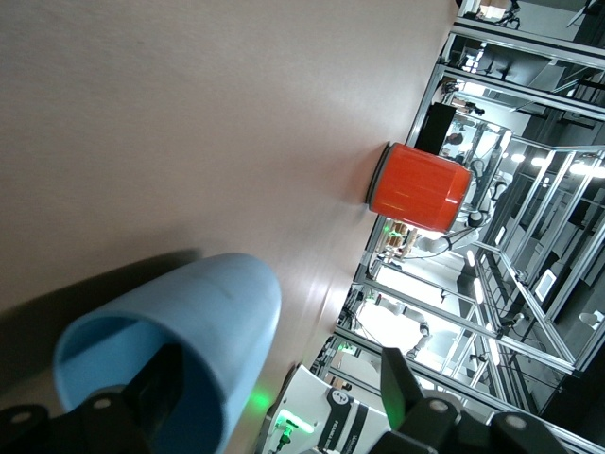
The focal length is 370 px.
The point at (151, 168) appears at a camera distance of 6.2 in.
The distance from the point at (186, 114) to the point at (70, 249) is 3.0 in.
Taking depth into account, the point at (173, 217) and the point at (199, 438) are 4.0 in apart.
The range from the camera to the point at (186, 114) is 6.6 in.
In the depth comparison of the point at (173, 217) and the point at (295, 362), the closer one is the point at (173, 217).
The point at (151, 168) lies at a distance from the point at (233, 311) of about 2.8 in.
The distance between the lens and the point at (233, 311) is 6.2 in.
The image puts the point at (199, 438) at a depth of 5.8 in.
